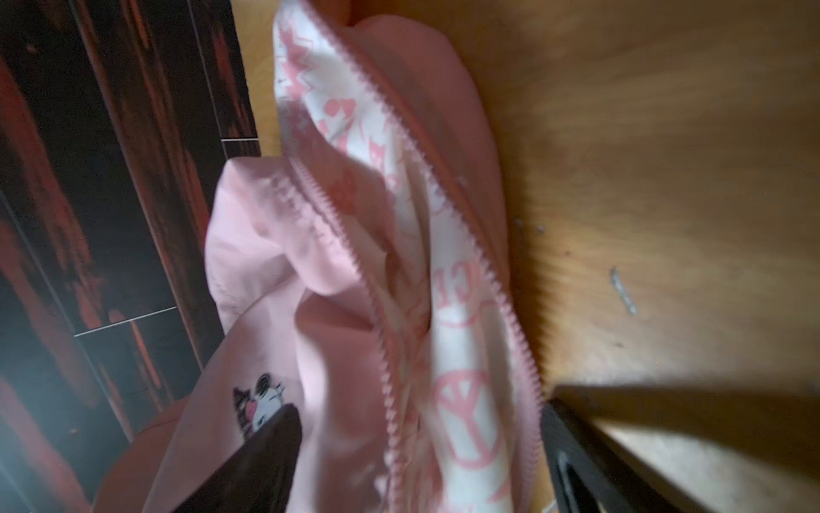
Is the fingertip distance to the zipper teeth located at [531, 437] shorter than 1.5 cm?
No
